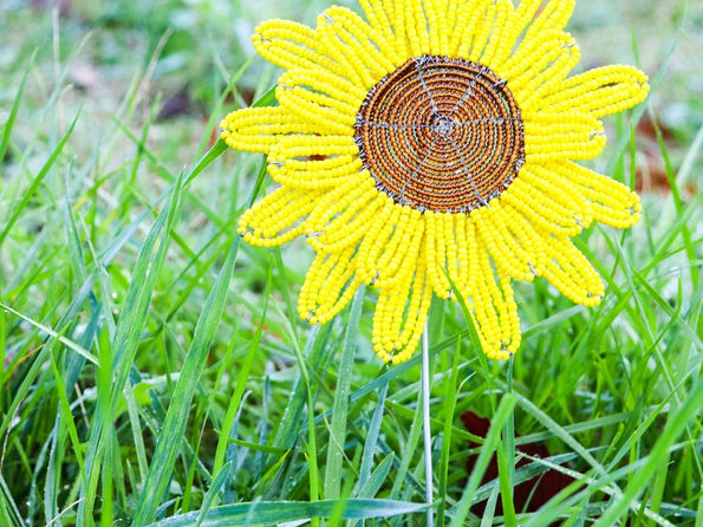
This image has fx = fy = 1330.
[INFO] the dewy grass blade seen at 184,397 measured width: 6 millimetres
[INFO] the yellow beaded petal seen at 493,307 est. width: 16 millimetres
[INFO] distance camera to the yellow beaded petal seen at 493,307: 455 millimetres
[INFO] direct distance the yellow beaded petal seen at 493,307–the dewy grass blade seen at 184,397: 108 millimetres
